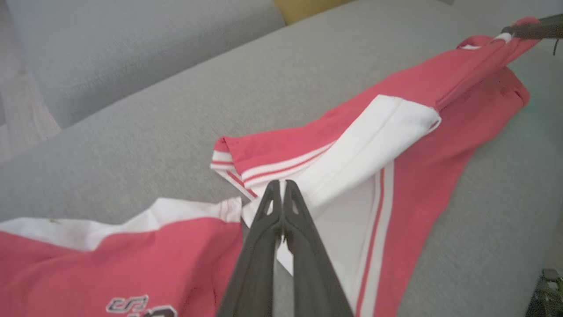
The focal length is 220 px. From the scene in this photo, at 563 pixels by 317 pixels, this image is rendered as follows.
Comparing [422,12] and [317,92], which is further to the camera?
[422,12]

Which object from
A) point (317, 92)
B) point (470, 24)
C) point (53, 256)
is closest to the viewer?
point (53, 256)

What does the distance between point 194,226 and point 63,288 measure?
0.315 ft

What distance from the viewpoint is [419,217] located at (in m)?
0.200

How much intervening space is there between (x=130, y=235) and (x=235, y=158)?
107mm

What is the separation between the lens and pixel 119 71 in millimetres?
383

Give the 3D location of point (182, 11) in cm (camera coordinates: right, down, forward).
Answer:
(-22.1, -35.3, 46.9)

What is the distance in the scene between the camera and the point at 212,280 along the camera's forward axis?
152 millimetres

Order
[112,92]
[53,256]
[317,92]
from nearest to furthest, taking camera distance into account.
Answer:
1. [53,256]
2. [317,92]
3. [112,92]

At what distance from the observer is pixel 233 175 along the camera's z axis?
8.26 inches

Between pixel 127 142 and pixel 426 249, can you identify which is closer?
pixel 426 249

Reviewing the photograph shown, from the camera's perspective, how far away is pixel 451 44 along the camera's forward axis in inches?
14.88

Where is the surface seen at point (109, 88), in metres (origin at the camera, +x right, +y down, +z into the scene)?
(-0.309, -0.144, 0.376)

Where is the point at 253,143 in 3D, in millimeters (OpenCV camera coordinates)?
(-28, -25, 219)

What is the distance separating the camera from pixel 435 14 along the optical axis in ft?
1.530

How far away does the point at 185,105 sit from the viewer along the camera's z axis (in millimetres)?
278

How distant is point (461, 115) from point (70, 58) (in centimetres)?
65.6

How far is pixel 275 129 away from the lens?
0.813 feet

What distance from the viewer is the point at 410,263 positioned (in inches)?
7.08

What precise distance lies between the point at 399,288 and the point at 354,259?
4.2 cm

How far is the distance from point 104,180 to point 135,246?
0.100 m

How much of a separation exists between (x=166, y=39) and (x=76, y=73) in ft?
0.566
